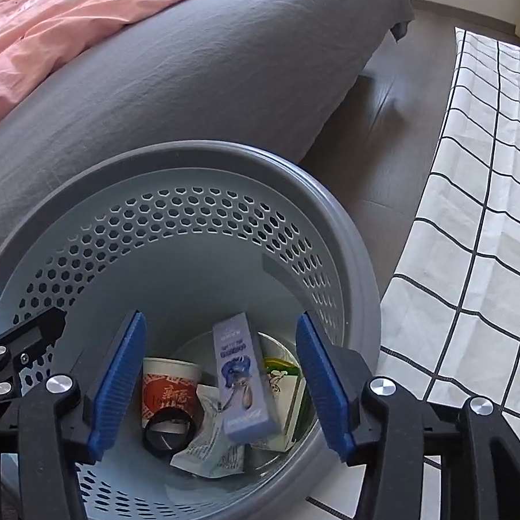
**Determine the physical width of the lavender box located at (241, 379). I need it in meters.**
0.050 meters

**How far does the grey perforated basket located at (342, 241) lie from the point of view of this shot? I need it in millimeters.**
168 millimeters

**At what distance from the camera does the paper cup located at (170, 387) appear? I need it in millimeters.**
344 millimeters

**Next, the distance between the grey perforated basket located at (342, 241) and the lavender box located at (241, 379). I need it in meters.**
0.213 meters

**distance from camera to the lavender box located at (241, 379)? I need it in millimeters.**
324 millimeters

